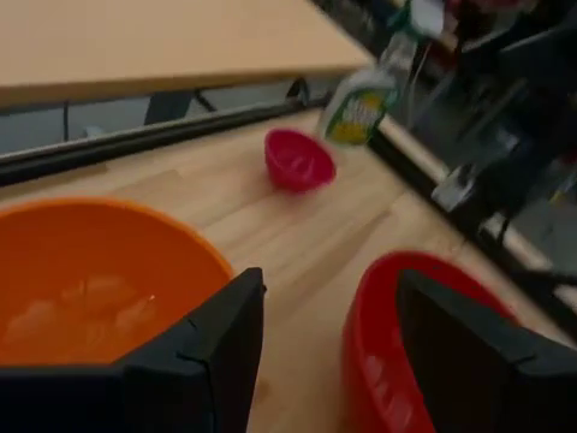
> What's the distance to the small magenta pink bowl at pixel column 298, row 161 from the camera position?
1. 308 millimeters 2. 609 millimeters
2
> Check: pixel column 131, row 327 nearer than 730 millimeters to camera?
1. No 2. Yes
2
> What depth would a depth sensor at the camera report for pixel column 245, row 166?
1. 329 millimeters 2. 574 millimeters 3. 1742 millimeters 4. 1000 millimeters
2
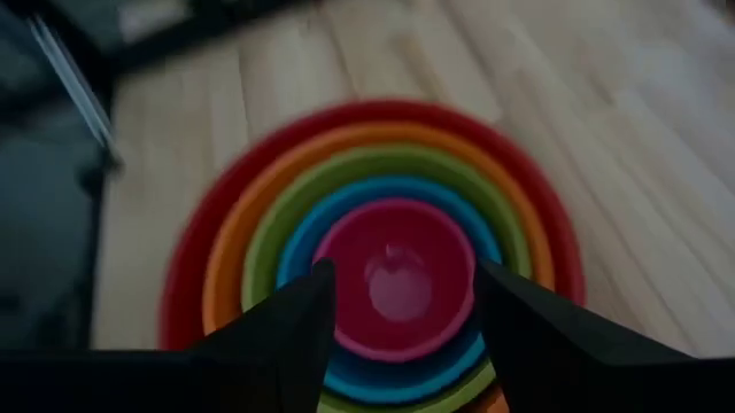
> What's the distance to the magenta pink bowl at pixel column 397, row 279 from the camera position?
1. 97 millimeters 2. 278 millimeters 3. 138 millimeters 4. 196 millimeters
2
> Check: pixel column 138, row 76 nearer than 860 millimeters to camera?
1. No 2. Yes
2
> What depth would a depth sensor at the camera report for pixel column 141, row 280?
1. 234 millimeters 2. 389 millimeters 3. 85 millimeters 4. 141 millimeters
2
